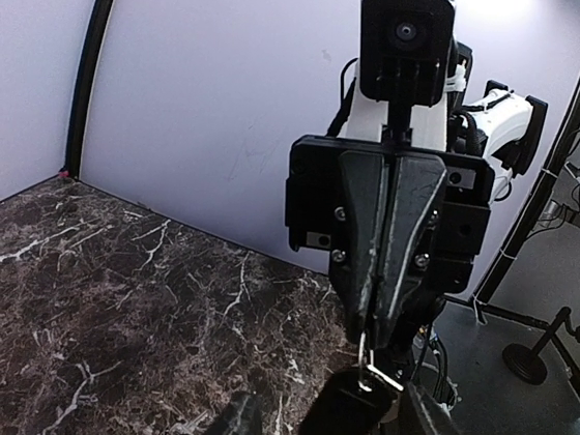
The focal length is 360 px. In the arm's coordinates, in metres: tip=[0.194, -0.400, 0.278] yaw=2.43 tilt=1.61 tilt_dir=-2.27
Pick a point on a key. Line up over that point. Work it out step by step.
Key: pixel (346, 409)
Going straight down, the gripper lands at: (319, 424)
Gap right in the picture ~ 0.006 m
Gap up in the picture ~ 0.002 m
Picture right, in the arm's axes = (cos(yaw), sin(yaw)) = (cos(2.43), sin(2.43)) = (-0.757, 0.653)
Picture up, in the arm's axes = (-sin(yaw), cos(yaw)) = (-0.653, -0.757)
Move = gap right * picture right + gap up * picture up = 0.006 * (-0.757, 0.653) + 0.002 * (-0.653, -0.757) = (-0.006, 0.002) m
New position = tip + move = (0.194, -0.400) + (-0.006, 0.002) = (0.188, -0.398) m
Length of the move = sqrt((-0.006)**2 + 0.002**2) = 0.006 m
Already lined up (within 0.02 m)? 0.006 < 0.02, so yes
